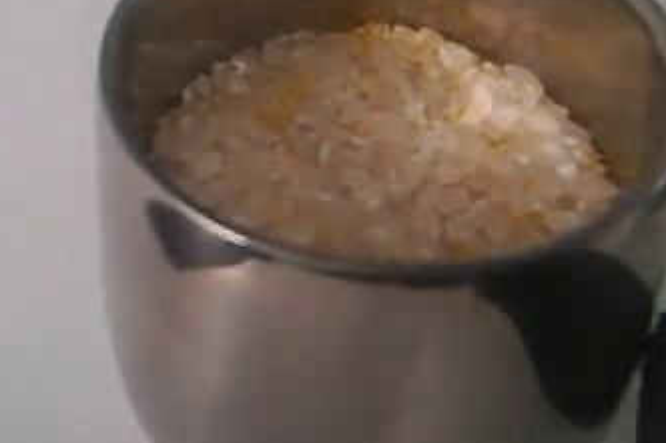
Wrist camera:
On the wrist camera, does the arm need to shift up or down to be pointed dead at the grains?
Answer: Should be up.
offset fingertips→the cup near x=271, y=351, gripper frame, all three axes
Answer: Roughly 1 mm right, 12 mm up and 11 mm back.
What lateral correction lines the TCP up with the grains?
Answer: Estimate: 16 mm right.
